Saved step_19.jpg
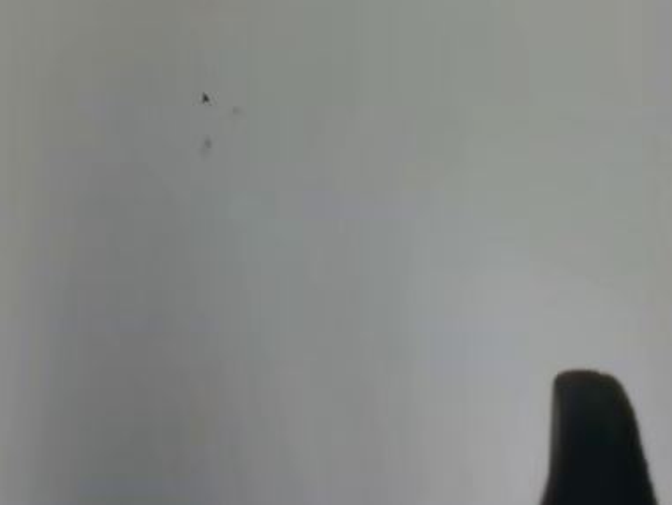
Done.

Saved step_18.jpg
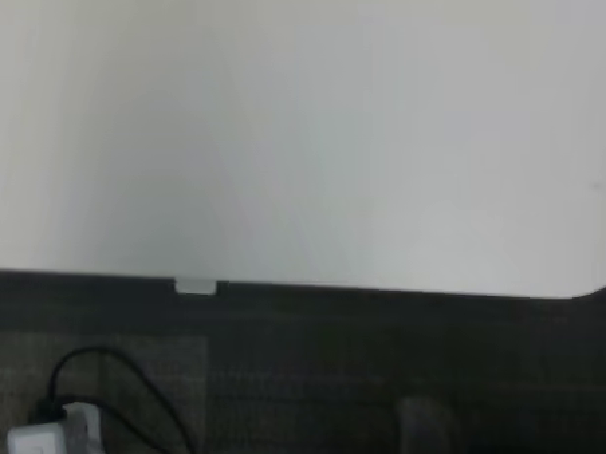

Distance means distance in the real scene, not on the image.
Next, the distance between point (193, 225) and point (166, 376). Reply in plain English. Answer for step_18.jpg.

Close to 80.5cm.

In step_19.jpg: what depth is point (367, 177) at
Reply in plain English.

48.0cm.

